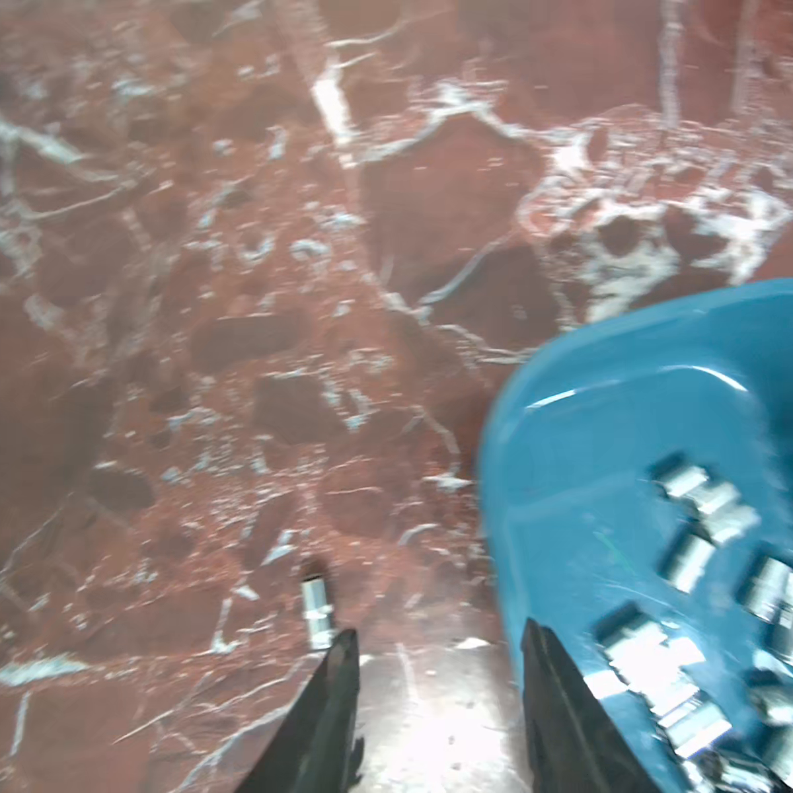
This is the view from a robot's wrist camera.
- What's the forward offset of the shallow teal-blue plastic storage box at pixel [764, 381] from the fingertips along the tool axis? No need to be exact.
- Roughly 13 cm ahead of the tips.
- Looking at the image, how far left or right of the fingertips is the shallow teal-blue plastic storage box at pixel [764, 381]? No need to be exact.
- Close to 15 cm right.
